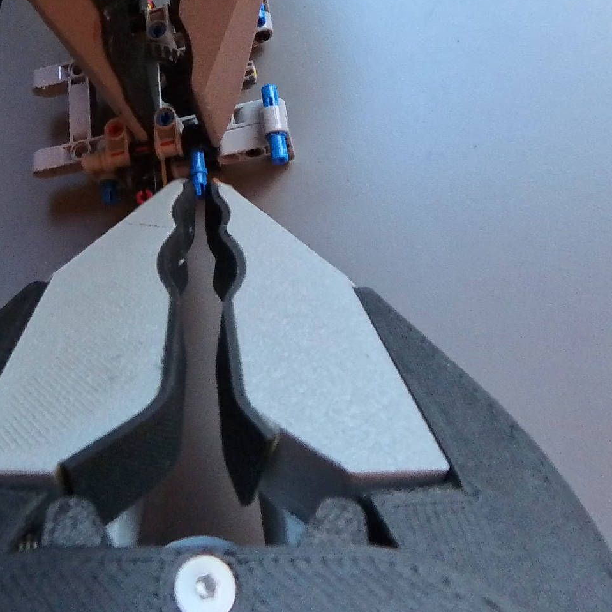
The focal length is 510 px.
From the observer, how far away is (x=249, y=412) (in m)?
0.074

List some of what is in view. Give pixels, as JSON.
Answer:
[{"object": "short blue pin", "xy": [197, 170]}]

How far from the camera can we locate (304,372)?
0.268ft

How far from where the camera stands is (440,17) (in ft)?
0.549

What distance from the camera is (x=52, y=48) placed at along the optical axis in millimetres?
182

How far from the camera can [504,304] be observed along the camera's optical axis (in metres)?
0.151

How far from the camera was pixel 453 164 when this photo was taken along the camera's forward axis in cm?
15.9

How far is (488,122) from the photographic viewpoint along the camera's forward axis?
0.525 feet

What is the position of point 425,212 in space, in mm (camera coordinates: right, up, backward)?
(33, 29, -157)

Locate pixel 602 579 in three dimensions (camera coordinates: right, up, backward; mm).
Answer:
(30, -28, -67)

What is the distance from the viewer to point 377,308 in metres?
0.096
